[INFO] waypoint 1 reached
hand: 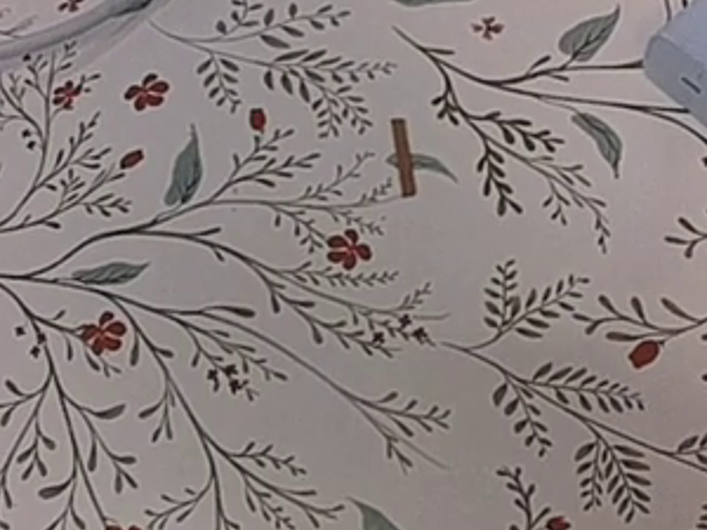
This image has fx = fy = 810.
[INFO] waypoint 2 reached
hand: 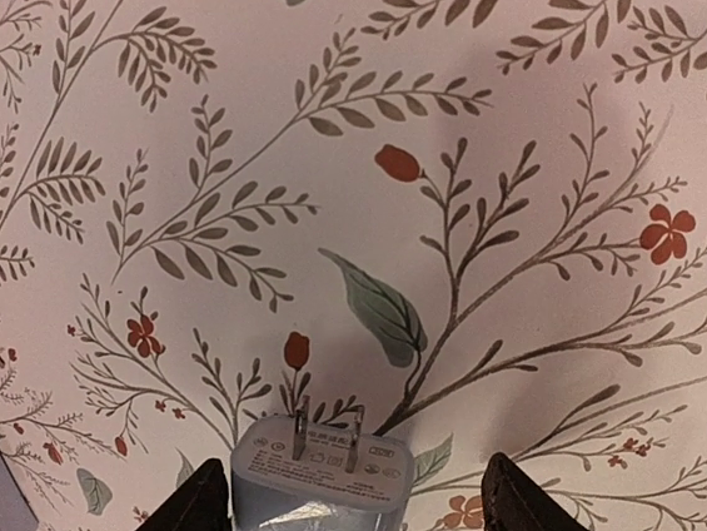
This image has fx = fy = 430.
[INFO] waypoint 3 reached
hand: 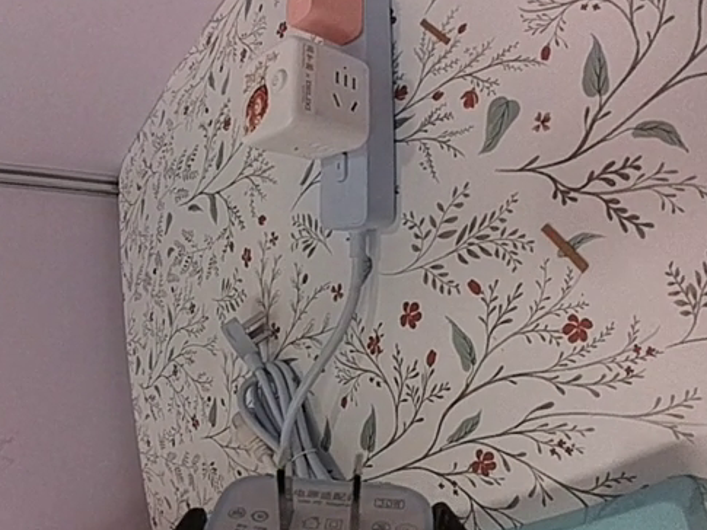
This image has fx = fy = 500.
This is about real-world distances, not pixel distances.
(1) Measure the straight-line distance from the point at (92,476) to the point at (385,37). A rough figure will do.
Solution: Somewhere around 71 centimeters.
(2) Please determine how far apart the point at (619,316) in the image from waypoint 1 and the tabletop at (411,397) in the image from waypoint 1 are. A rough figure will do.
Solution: They're about 7 centimeters apart.
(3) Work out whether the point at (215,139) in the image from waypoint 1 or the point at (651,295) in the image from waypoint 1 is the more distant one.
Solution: Looks like the point at (215,139) in the image from waypoint 1.
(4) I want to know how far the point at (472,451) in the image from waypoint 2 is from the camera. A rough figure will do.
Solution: Around 10 centimeters.
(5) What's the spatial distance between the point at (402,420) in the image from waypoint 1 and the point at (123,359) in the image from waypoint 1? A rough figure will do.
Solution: Best guess: 10 centimeters.
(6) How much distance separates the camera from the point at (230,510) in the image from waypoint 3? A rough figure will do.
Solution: It's 8 centimeters away.
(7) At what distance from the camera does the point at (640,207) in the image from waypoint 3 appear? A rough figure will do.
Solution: Around 19 centimeters.
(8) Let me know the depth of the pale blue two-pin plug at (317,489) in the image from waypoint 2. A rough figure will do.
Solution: Maybe 8 centimeters.
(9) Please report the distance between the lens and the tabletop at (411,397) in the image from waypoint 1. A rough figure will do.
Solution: The depth is 25 centimeters.
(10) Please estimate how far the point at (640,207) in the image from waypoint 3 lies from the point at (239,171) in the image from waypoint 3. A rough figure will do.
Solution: It's about 36 centimeters.
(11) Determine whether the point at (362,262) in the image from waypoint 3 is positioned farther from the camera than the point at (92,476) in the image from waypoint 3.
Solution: no
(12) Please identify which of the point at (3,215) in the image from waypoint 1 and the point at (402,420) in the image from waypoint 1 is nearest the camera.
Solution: That's the point at (402,420) in the image from waypoint 1.
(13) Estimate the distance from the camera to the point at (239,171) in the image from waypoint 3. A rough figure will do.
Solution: It's about 46 centimeters away.
